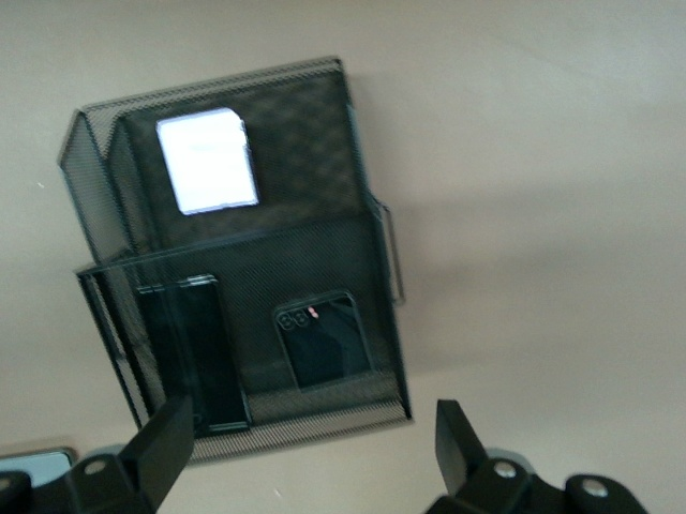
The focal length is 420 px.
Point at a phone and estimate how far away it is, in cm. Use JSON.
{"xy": [182, 311], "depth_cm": 36.5}
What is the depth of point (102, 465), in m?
0.11
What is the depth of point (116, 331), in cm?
36.6
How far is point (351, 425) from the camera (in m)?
0.39
